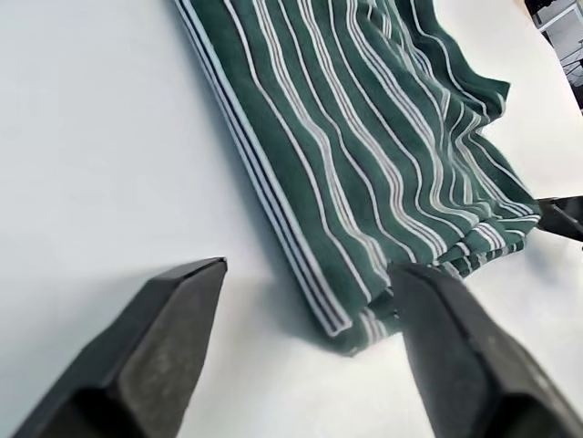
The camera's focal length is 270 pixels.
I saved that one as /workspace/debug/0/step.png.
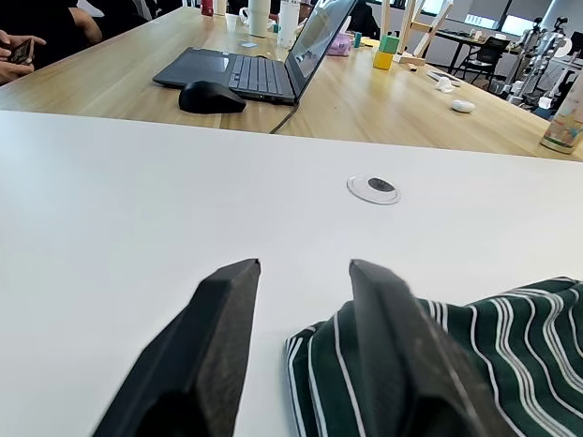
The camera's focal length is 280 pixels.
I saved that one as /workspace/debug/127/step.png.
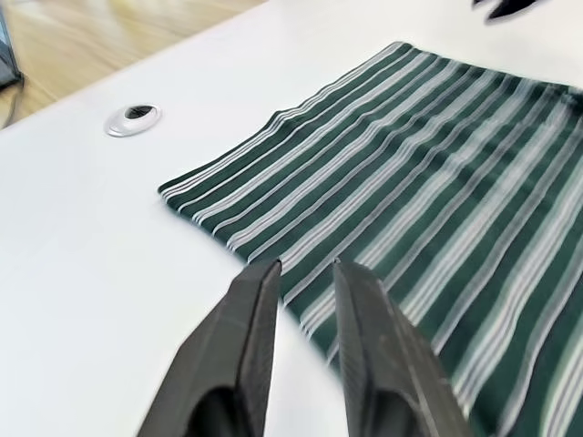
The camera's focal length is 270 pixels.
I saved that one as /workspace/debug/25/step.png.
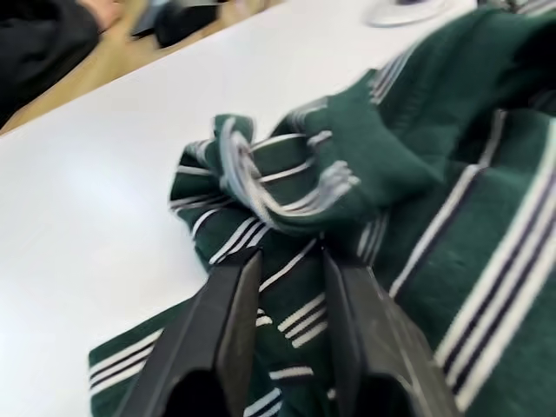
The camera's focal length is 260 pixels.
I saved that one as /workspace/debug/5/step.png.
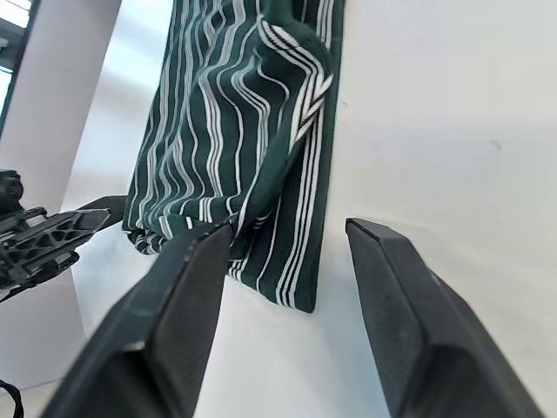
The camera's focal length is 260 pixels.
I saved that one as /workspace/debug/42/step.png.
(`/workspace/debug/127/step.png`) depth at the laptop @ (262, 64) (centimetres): 67.9
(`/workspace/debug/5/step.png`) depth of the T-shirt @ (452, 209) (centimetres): 7.9
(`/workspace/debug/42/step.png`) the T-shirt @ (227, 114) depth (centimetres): 15.7
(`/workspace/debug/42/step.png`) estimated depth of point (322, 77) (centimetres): 11.4
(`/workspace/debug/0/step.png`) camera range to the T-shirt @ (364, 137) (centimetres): 16.2
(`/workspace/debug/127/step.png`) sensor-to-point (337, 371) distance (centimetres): 14.5
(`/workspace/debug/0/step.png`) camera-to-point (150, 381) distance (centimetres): 5.6
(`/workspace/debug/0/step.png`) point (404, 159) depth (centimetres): 17.3
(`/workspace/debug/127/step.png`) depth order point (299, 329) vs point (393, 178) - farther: point (393, 178)
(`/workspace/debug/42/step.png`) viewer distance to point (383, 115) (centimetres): 10.5
